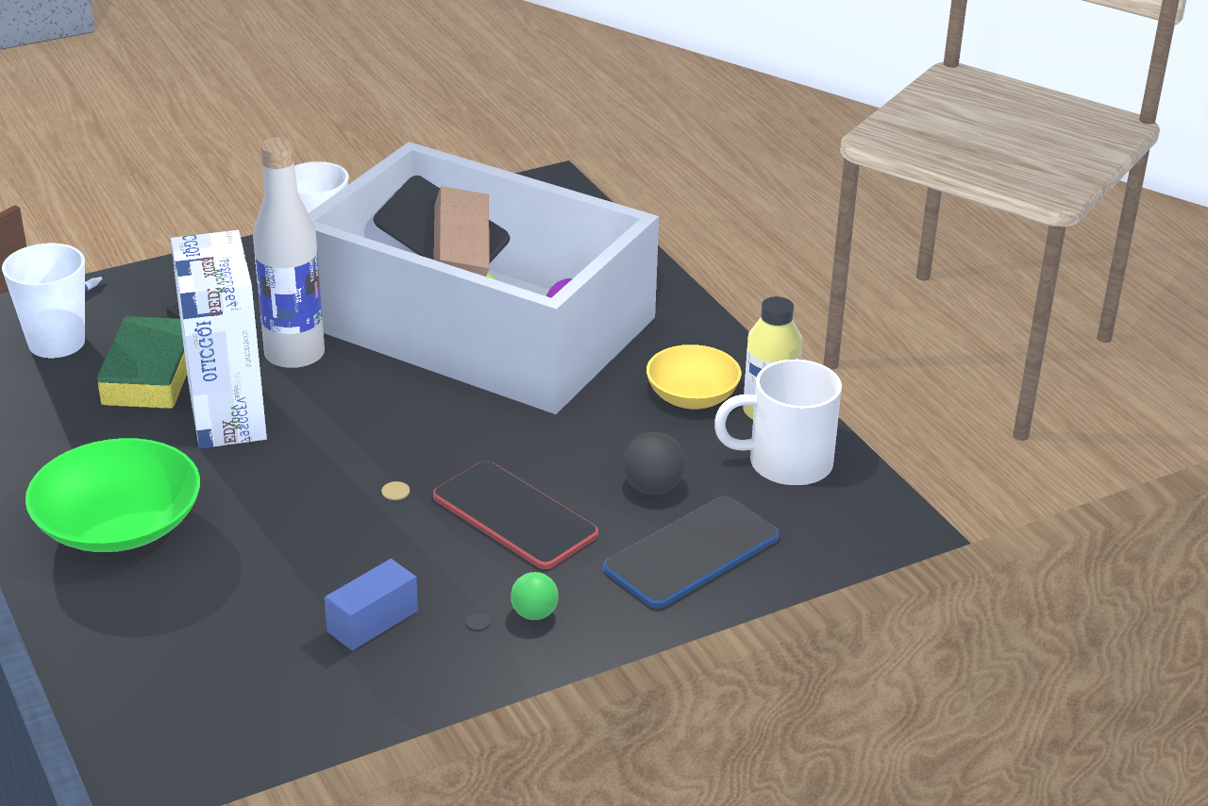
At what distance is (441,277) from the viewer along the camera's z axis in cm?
189.0

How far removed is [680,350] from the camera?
76.92 inches

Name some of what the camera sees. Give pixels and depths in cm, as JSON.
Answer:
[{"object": "ball", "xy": [534, 596], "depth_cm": 164.0}]

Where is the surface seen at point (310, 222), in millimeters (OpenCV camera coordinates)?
(-281, -173, 1898)

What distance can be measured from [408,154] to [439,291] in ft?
0.78

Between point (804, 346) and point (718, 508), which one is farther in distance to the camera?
point (804, 346)

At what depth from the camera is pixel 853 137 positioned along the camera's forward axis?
3419mm

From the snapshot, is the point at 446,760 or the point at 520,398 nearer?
the point at 446,760

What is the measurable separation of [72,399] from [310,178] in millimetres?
378

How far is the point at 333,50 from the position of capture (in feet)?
15.46

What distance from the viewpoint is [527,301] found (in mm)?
1850

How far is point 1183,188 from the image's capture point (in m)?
4.19

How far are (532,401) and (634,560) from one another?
25.6cm

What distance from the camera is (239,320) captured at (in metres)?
1.78

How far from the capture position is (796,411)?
1774mm

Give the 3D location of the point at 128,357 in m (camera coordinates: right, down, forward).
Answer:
(-0.457, -0.044, 1.912)

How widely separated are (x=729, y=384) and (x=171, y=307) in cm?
57.9

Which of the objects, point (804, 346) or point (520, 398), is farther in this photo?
point (804, 346)
